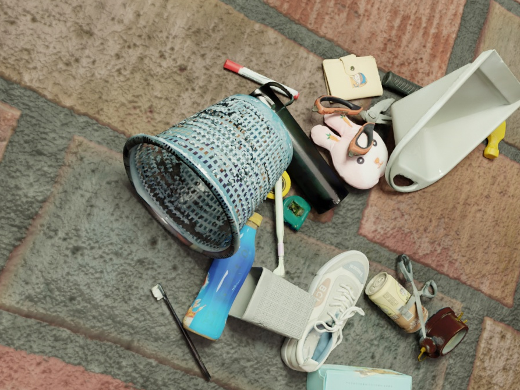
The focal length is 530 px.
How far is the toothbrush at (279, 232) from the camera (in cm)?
92.9
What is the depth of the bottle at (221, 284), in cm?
88.0
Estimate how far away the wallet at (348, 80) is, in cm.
103.0
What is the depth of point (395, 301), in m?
0.967
